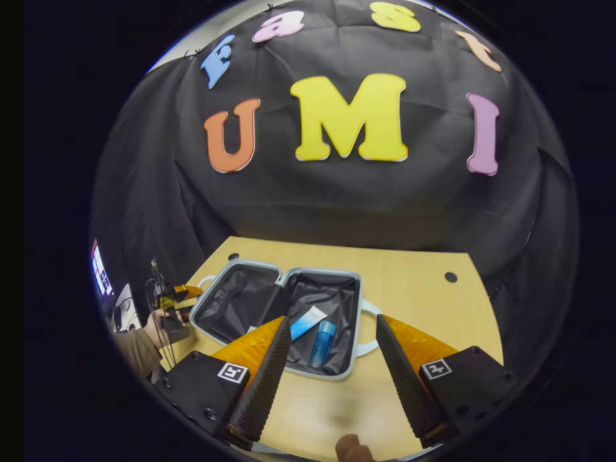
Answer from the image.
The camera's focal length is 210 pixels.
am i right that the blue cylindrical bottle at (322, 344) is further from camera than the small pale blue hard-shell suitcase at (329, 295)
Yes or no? No
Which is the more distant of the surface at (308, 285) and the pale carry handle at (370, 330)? The surface at (308, 285)
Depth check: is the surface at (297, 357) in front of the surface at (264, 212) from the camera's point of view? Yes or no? Yes
